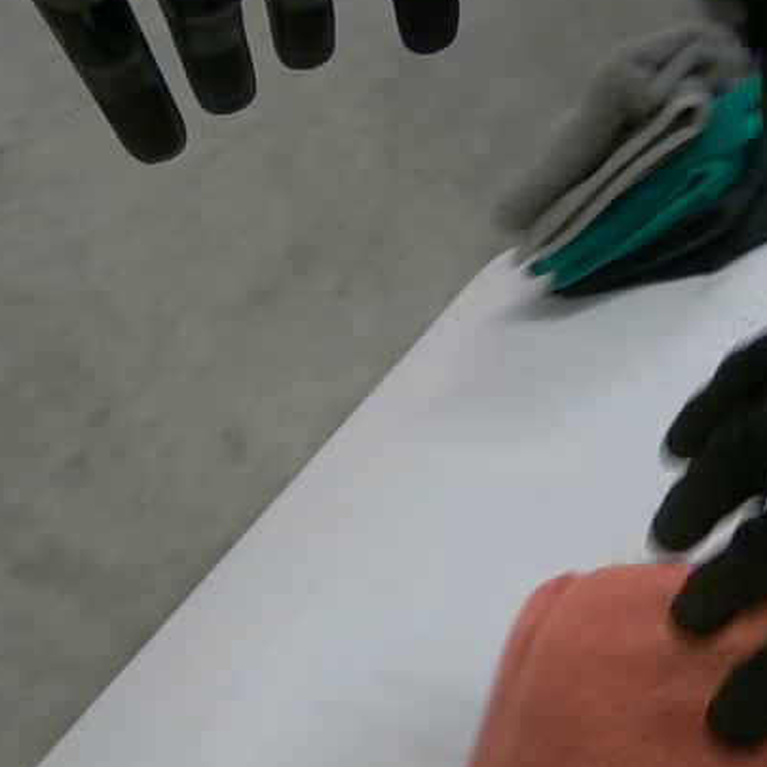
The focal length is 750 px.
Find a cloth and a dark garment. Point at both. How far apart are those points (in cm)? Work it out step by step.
Cloth: pixel (648, 97), depth: about 53.7 cm
Dark garment: pixel (750, 215), depth: about 55.8 cm
Offset across the image: about 11.6 cm
Depth offset = 55.8 - 53.7 = 2.1 cm
Straight-line distance = sqrt(offset across the image^2 + depth offset^2) = sqrt(11.6^2 + 2.1^2) = 11.8 cm
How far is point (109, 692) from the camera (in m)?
0.59
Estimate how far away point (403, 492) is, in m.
0.57
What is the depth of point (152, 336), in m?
0.67
